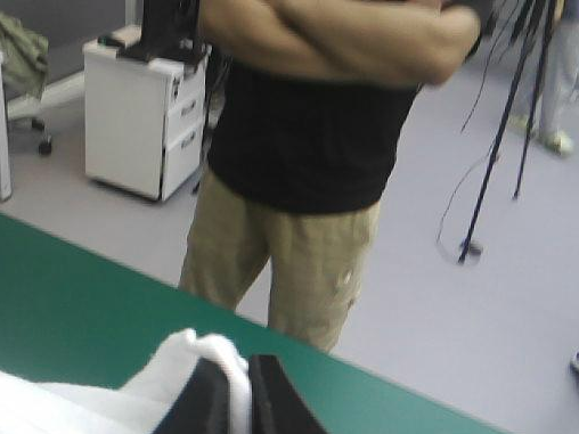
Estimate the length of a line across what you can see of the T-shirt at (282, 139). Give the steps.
Actual size ≈ 31.8 cm
Edges: (217, 130), (396, 156)
Size in pixels = √((396 − 217)² + (156 − 130)²) = 181 px
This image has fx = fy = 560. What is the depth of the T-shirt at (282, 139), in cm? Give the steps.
Distance from the camera = focal length × actual size ÷ size in pixels = 560 × 31.8 ÷ 181 = 98.4 cm
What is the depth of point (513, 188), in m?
3.09
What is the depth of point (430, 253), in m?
2.47
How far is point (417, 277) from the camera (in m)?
2.32
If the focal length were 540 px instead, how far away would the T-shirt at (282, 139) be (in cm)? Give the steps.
Distance from the camera = focal length × actual size ÷ size in pixels = 540 × 31.8 ÷ 181 = 94.9 cm
